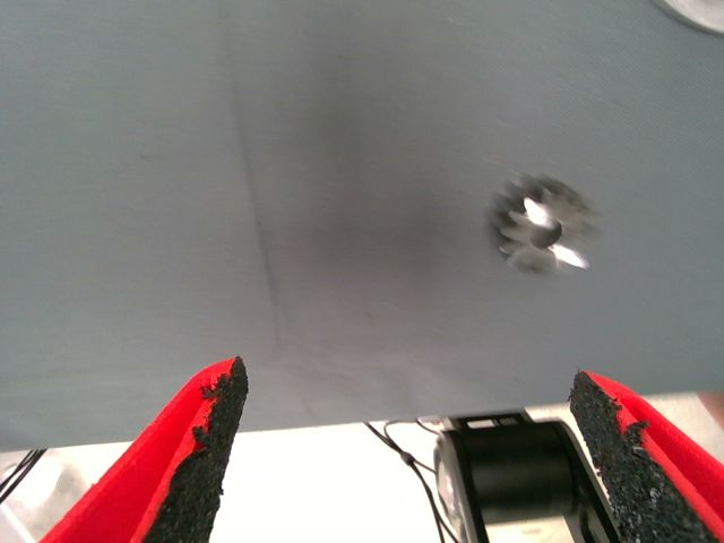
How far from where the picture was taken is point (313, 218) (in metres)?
0.203

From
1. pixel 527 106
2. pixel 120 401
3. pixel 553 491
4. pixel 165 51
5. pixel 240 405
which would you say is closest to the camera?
pixel 240 405

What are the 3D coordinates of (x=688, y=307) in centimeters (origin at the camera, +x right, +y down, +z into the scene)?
(18.2, 1.8, 24.9)

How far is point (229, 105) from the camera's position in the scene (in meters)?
0.176

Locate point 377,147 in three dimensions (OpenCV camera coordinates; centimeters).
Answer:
(0.3, -5.5, 18.9)

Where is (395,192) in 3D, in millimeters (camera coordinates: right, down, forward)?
(12, -38, 200)

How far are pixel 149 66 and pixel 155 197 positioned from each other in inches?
2.10

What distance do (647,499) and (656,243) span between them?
0.636 feet

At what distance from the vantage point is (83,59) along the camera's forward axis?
163mm

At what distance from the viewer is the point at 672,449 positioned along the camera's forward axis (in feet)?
0.231

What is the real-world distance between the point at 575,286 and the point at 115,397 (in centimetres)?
26.2

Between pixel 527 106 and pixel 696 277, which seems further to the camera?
pixel 696 277

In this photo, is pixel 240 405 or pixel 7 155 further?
pixel 7 155

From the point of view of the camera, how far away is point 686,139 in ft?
0.649

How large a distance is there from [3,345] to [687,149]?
13.72 inches

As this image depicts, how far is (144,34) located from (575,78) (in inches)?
6.69

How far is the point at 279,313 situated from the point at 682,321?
0.757ft

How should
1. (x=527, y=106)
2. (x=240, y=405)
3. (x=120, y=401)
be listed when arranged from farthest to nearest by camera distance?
(x=120, y=401) > (x=527, y=106) > (x=240, y=405)

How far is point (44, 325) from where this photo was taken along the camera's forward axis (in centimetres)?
22.0

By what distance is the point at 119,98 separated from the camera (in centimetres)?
17.1

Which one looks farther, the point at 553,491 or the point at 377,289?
the point at 553,491

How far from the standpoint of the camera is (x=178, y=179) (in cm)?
18.9

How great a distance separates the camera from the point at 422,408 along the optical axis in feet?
0.894
